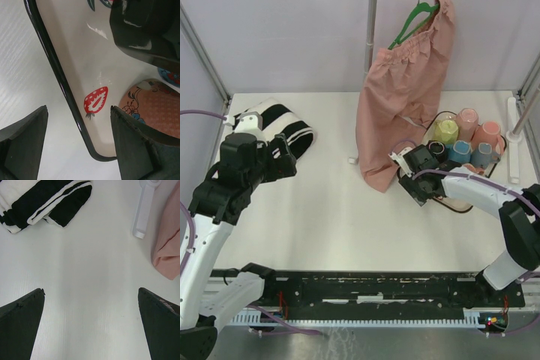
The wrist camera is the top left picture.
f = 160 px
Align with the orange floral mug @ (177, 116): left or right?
right

